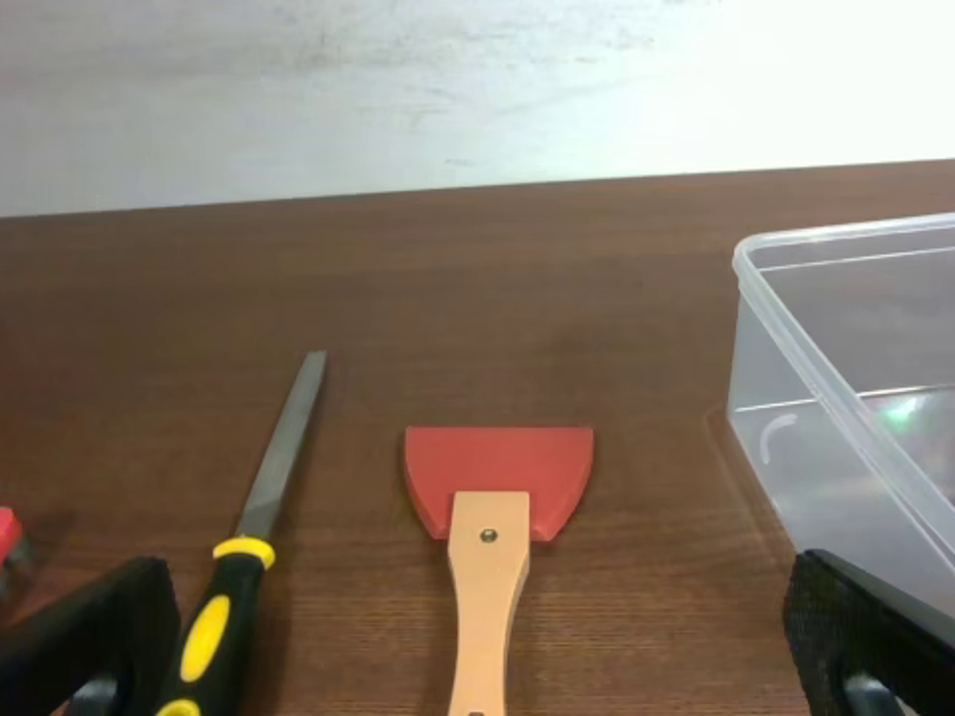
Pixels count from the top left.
If this photo were printed on thin paper and viewed from the back against a light, which side would the container at (x=924, y=406) be on, left or right?
Answer: Left.
Which half of the photo, left or right, would you crop off to keep the part of the container at (x=924, y=406)?
Answer: Left.
